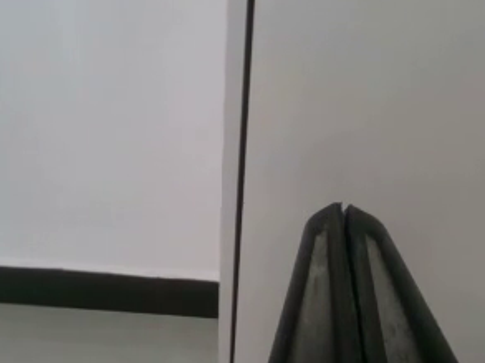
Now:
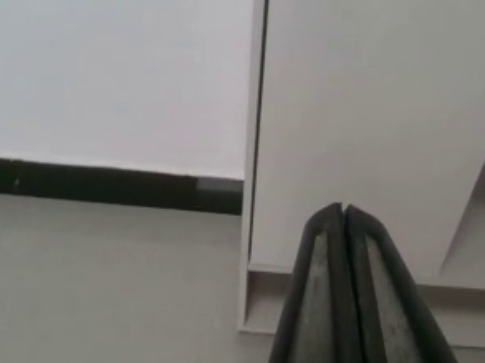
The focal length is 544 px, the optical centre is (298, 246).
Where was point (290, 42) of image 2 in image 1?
[265, 194]
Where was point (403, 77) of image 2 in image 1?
[437, 234]
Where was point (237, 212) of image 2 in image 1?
[213, 318]
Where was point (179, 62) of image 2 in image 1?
[138, 151]
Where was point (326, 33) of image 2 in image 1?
[322, 182]
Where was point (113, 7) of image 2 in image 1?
[49, 87]
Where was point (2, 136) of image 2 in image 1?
out of view
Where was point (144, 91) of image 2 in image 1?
[96, 185]
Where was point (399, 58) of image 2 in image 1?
[433, 211]
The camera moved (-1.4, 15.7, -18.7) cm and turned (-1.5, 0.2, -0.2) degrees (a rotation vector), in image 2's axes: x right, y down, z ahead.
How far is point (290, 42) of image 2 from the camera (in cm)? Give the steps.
In image 1: (265, 194)
Lens distortion: small
Without the rotation = (265, 194) rotated by (1.5, -0.2, 0.2) degrees = (263, 179)
Disparity in y = 179 − 42 = 137 px
Pixels from centre = 179 − 246 = -67 px
Depth = (focal length × move down − pixels from centre × move ahead) ÷ disparity = (544 × 15.7 − (-67) × (-18.7)) ÷ 137 = (8540.8 − 1252.9) ÷ 137 = 7287.9 ÷ 137 = 53.2 cm
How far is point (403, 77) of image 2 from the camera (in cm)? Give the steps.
In image 1: (437, 234)
Lens distortion: small
Without the rotation = (437, 234) rotated by (1.5, -0.2, 0.2) degrees = (435, 220)
Disparity in y = 220 − 77 = 143 px
Pixels from centre = 220 − 246 = -26 px
Depth = (focal length × move down − pixels from centre × move ahead) ÷ disparity = (544 × 15.7 − (-26) × (-18.7)) ÷ 143 = (8540.8 − 486.2) ÷ 143 = 8054.6 ÷ 143 = 56.3 cm
